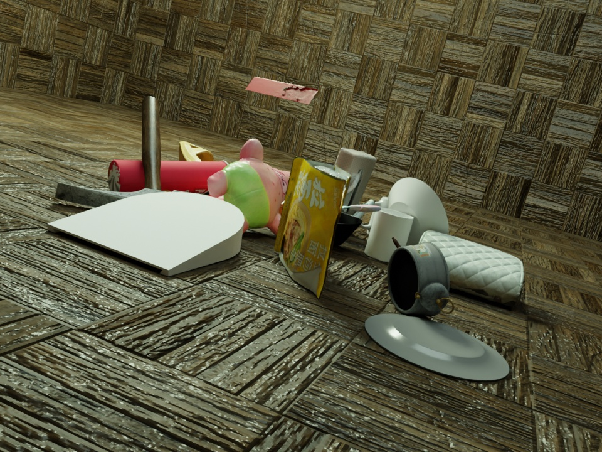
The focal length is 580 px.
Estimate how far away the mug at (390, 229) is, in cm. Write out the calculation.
Edges: (395, 210), (381, 261)
Physical span across the line of sight ≈ 10.5 cm
Apparent span = √((395 − 381)² + (261 − 210)²) = 53 px
Depth = focal length × physical span ÷ apparent span = 580 × 10.5 ÷ 53 = 114.9 cm
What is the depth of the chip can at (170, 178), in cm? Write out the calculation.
Edges: (109, 164), (224, 167)
Physical span across the line of sight ≈ 21.9 cm
Apparent span = √((224 − 109)² + (167 − 164)²) = 115 px
Depth = focal length × physical span ÷ apparent span = 580 × 21.9 ÷ 115 = 110.5 cm
